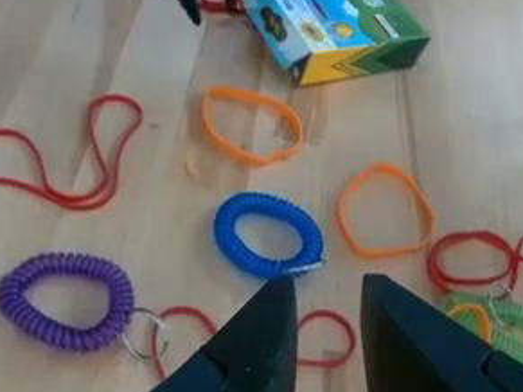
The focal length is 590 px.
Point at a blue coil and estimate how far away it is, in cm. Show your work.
Location: (261, 204)
Endpoints: (214, 235), (320, 235)
Size in the image = 320 − 214 = 106 px
Physical size ≈ 5.2 cm
Distance = focal length × physical size ÷ size in the image = 590 × 5.2 ÷ 106 = 28.9 cm
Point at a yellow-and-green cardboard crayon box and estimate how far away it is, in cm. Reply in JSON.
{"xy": [336, 26], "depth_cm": 37.4}
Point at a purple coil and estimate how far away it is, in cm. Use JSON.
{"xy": [54, 265], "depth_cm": 25.9}
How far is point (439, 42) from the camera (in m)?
0.441
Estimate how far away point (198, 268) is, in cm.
28.0
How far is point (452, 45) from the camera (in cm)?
44.1
